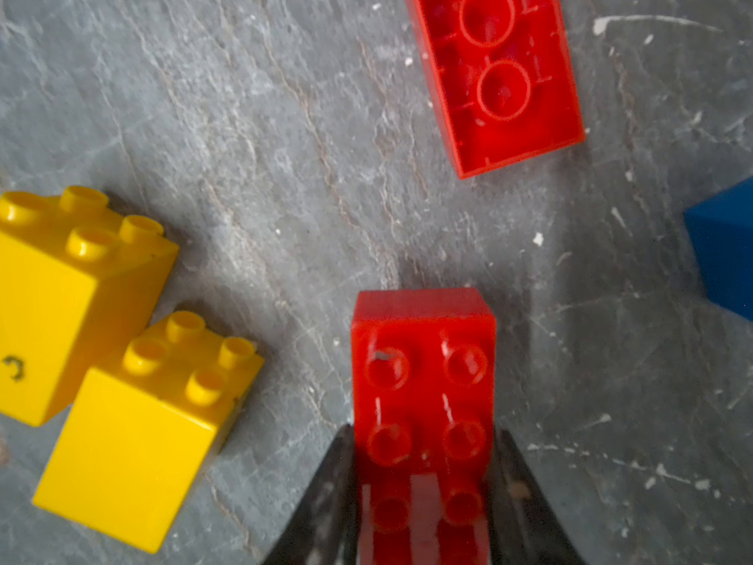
The gripper is lined up with the red lego brick near (x=423, y=359) once it moves 0.1 in left and 1.2 in up.
